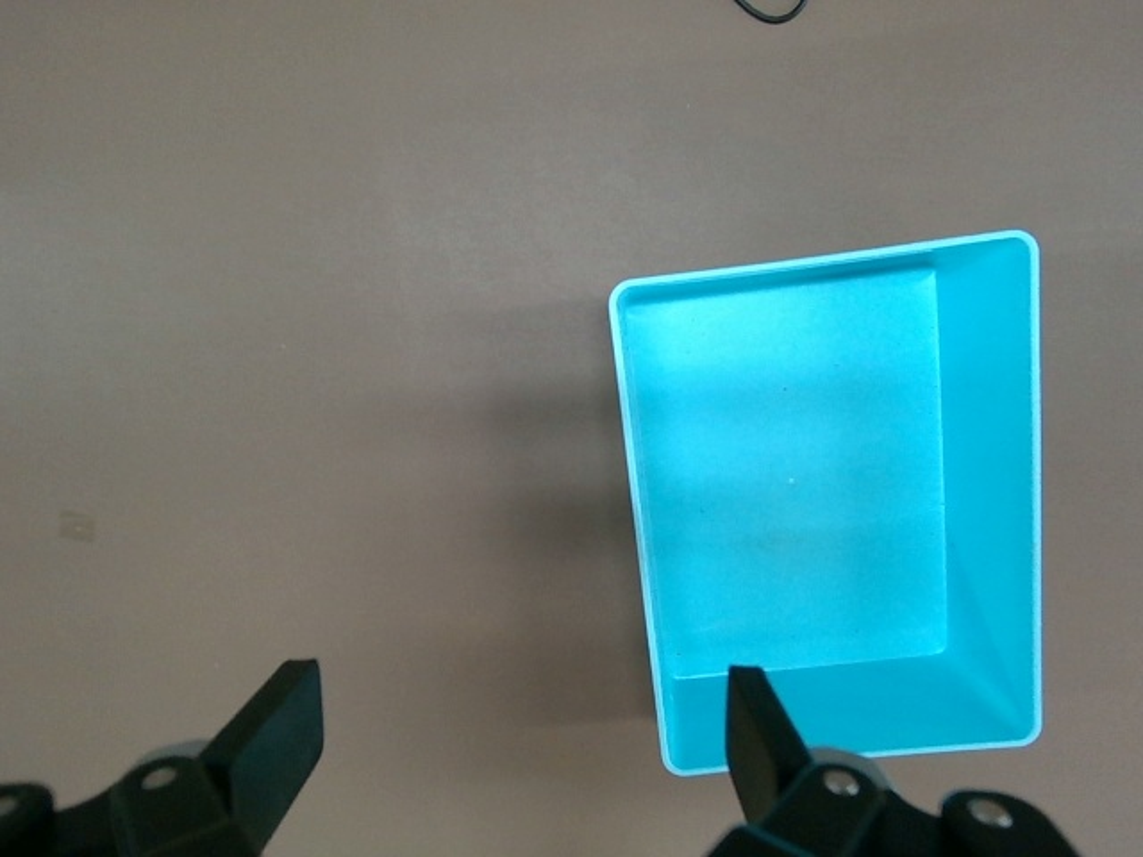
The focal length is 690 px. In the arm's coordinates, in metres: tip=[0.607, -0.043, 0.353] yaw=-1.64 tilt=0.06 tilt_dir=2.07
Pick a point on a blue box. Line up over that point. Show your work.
Blue box: at (831, 411)
Where the gripper would land: (582, 440)
Gap right in the picture ~ 0.180 m
Gap up in the picture ~ 0.020 m
Picture right, in the arm's axes = (cos(yaw), sin(yaw)) = (cos(-1.64), sin(-1.64)) = (-0.069, -0.998)
Picture up, in the arm's axes = (-sin(yaw), cos(yaw)) = (0.998, -0.069)
Move = gap right * picture right + gap up * picture up = 0.180 * (-0.069, -0.998) + 0.020 * (0.998, -0.069) = (0.008, -0.181) m
Goal = tip + move = (0.607, -0.043) + (0.008, -0.181) = (0.615, -0.224) m
Distance to move = sqrt(0.008**2 + (-0.181)**2) = 0.181 m
Lined up already (within 0.02 m)? 0.181 >= 0.02, so no
